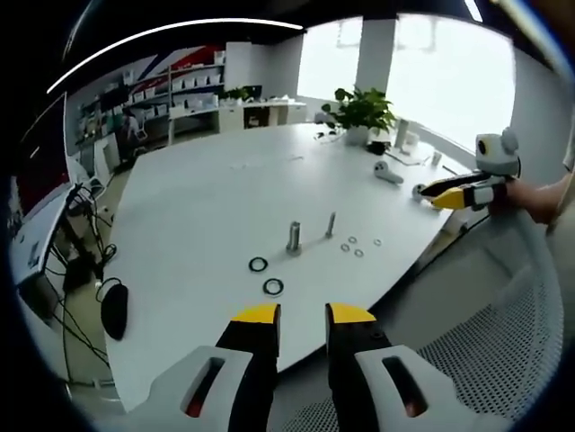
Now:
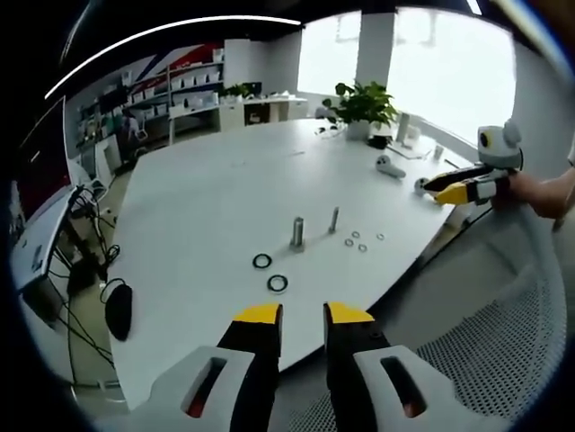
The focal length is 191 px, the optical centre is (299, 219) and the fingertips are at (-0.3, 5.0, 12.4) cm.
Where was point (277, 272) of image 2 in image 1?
[273, 276]
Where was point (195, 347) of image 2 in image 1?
[194, 347]
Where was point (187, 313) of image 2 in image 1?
[182, 314]
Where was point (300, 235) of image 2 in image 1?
[296, 239]
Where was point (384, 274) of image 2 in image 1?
[380, 278]
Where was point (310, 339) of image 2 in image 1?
[310, 339]
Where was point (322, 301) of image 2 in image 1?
[324, 302]
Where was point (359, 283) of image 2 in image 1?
[355, 288]
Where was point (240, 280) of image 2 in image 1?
[236, 283]
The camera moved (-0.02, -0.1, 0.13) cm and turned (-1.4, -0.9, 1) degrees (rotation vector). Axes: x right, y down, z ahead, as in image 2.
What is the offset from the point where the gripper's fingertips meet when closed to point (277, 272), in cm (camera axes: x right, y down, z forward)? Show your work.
In image 1: (273, 276)
Lens distortion: small
Corrected for the turn = (273, 276) rotated by (1.4, 0.9, -1) degrees = (277, 271)
Disparity in y = 271 − 272 = -1 px, too small to triangulate
Depth by eye ≈ 32.4 cm
Right of the camera ≈ -3.9 cm
Down from the camera ≈ 9.3 cm
From the fingertips = (right, down, depth) − fingertips = (-3.9, 9.3, 32.4) − (-0.3, 5.0, 12.4) = (-3.6, 4.3, 20.0) cm
Between the fingers? no
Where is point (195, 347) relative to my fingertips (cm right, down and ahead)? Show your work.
In image 1: (194, 347)
Lens distortion: too large to triangulate
Depth by eye ≈ 20.3 cm
Right of the camera ≈ -15.5 cm
Down from the camera ≈ 19.0 cm
From the fingertips = (right, down, depth) − fingertips = (-15.5, 19.0, 20.3) − (-0.3, 5.0, 12.4) = (-15.2, 14.0, 7.9) cm
Between the fingers? no
